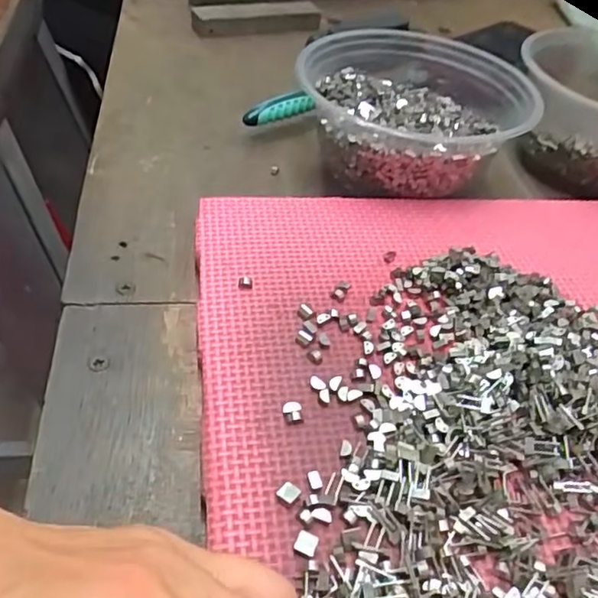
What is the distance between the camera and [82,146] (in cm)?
90.8

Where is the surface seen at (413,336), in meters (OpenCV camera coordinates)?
(0.049, 0.016, 0.259)

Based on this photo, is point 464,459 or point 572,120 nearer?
point 464,459

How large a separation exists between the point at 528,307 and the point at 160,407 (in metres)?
0.166

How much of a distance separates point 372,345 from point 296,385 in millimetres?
39

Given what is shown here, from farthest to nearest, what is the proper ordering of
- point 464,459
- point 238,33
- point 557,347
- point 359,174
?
point 238,33, point 359,174, point 557,347, point 464,459

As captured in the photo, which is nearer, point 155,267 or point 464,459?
point 464,459

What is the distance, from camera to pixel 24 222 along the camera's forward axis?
607mm

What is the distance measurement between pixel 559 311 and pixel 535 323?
0.014 m

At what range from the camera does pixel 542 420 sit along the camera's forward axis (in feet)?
0.748

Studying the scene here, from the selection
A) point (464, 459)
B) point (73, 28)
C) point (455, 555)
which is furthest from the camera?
point (73, 28)

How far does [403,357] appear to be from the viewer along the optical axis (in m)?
0.249

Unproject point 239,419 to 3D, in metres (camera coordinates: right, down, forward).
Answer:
(-0.022, 0.044, 0.224)

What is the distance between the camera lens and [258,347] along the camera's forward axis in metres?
0.249

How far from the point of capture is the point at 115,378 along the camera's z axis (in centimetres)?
24.8

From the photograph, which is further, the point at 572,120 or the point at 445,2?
the point at 445,2

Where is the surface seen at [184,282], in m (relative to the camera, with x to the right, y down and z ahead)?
(-0.055, -0.008, 0.290)

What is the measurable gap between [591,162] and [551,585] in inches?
10.37

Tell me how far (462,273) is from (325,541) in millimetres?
145

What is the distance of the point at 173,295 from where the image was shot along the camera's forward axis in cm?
28.5

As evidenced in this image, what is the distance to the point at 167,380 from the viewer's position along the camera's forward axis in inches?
9.82

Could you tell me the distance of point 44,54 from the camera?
77.3 cm

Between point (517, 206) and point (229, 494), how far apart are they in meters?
0.237
